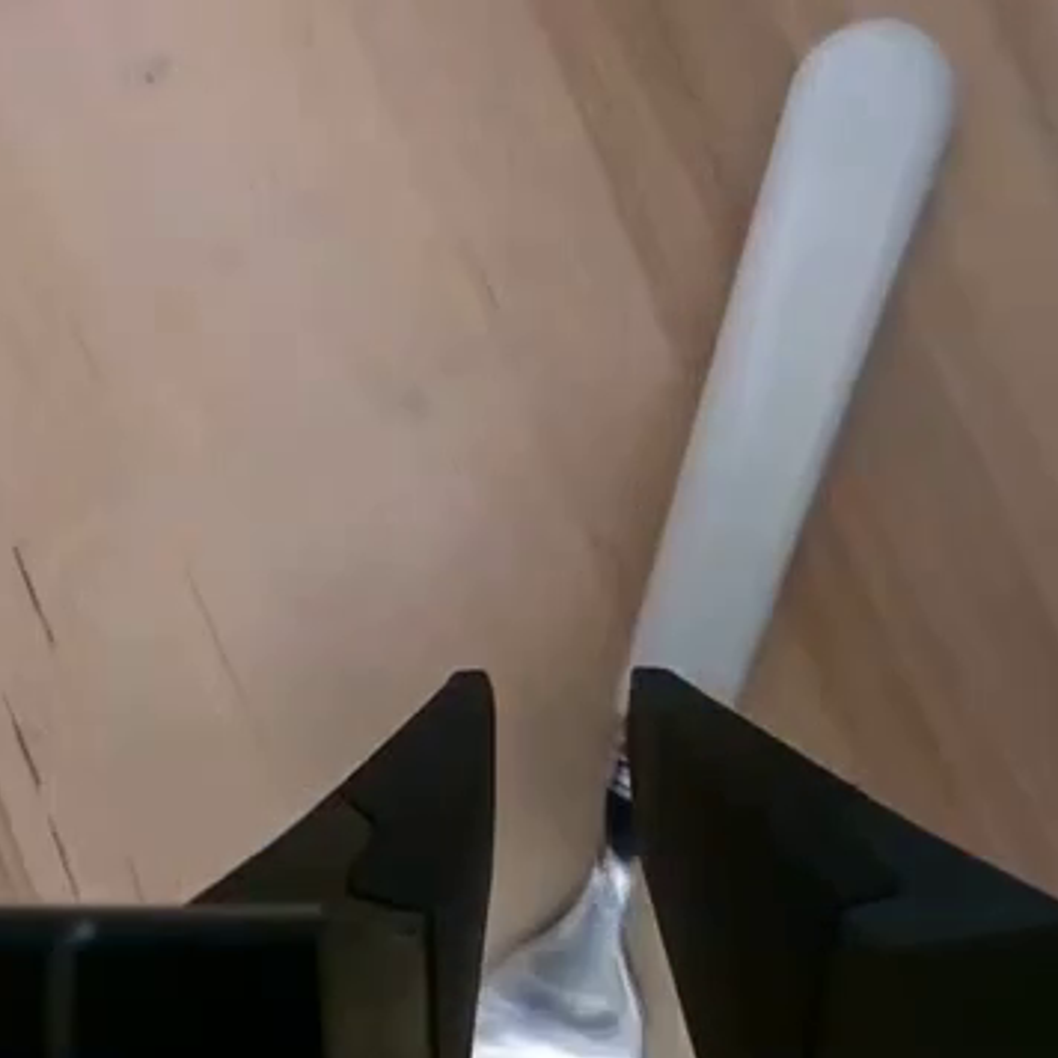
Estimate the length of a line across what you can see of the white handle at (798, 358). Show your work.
Real span ≈ 1.6 cm
Endpoints: (720, 334), (853, 375)
Span in the image = √((853 - 720)² + (375 - 334)²) = 139 px
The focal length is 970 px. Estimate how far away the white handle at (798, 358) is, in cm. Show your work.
Depth = focal length · real span / span in the image = 970 · 1.6 / 139 = 11.2 cm
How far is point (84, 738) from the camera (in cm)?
13.2
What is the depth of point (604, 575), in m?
0.121
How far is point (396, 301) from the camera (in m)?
0.123
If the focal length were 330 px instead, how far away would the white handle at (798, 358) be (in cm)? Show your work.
Depth = focal length · real span / span in the image = 330 · 1.6 / 139 = 3.8 cm
